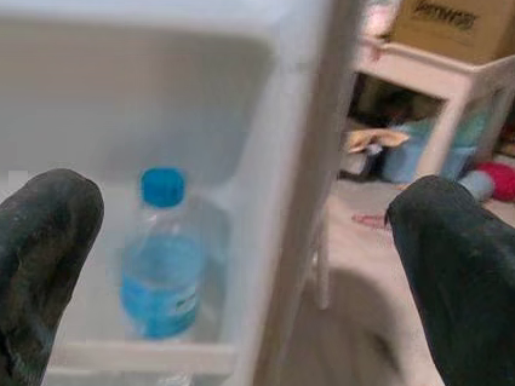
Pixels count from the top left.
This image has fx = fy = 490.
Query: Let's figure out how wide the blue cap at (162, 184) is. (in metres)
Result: 0.027 metres
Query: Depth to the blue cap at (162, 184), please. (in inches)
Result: 11.8 inches
